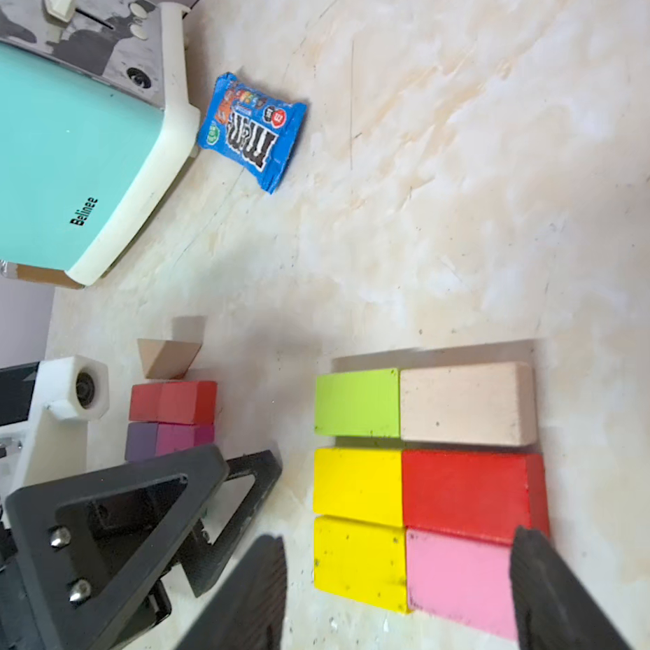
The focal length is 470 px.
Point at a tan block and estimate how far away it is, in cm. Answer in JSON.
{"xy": [465, 404], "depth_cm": 19.7}
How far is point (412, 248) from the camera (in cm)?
25.0
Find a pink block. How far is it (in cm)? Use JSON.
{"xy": [456, 570], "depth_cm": 18.6}
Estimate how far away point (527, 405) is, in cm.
18.7
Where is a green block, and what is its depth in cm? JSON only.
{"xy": [353, 398], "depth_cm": 23.9}
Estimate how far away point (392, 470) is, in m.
0.21
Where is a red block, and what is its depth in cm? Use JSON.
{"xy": [470, 494], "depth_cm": 18.8}
